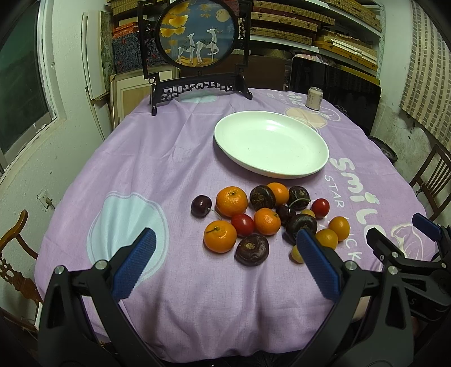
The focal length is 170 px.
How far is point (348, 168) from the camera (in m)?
0.34
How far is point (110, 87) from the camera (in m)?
1.09
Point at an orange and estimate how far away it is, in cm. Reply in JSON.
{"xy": [220, 233], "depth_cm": 19.4}
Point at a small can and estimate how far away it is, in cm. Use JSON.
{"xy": [313, 101], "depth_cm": 58.4}
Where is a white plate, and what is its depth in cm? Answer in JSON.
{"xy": [271, 144], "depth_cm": 37.7}
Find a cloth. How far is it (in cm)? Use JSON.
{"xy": [194, 305], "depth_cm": 15.0}
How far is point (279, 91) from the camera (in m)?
0.74
